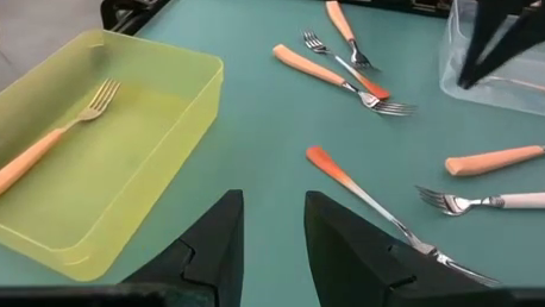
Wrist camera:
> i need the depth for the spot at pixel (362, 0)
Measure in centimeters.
62.8 cm
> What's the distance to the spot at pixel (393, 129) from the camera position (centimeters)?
44.3 cm
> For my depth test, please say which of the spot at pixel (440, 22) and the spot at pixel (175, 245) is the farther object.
The spot at pixel (440, 22)
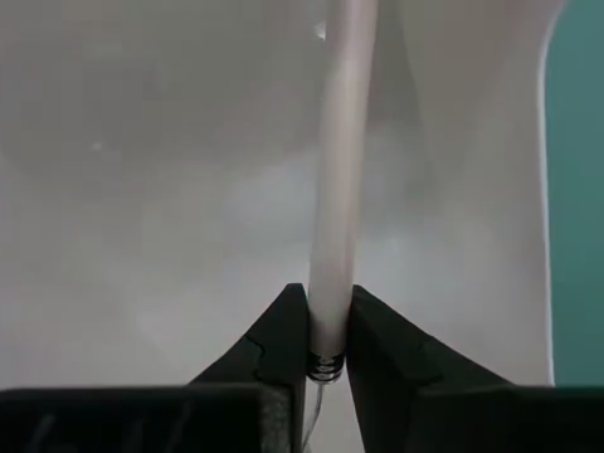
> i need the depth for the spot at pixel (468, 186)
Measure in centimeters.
16.9 cm
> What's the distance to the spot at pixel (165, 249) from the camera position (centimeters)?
15.0 cm
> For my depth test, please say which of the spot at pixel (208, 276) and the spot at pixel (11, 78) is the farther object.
The spot at pixel (208, 276)
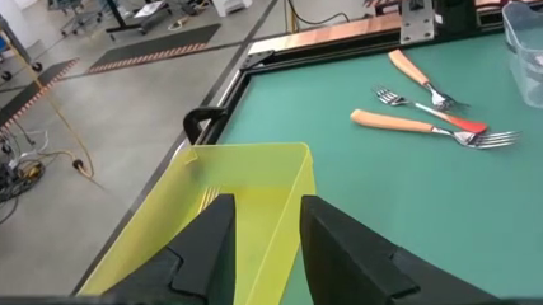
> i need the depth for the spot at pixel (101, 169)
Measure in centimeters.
259.8 cm
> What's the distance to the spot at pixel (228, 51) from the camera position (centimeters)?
339.0 cm
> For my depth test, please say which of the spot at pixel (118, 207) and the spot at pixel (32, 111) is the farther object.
The spot at pixel (32, 111)
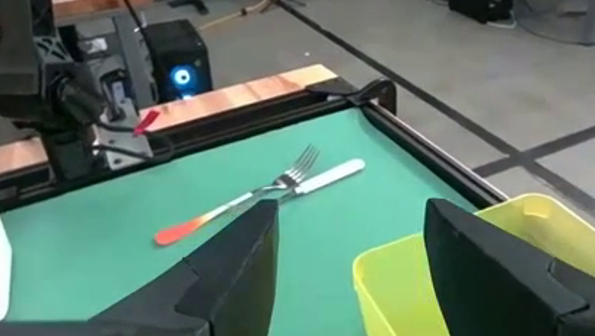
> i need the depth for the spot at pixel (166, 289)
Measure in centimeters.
6.6 cm
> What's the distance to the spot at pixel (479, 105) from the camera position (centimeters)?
232.5 cm
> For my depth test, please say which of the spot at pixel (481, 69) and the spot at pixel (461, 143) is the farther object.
The spot at pixel (481, 69)
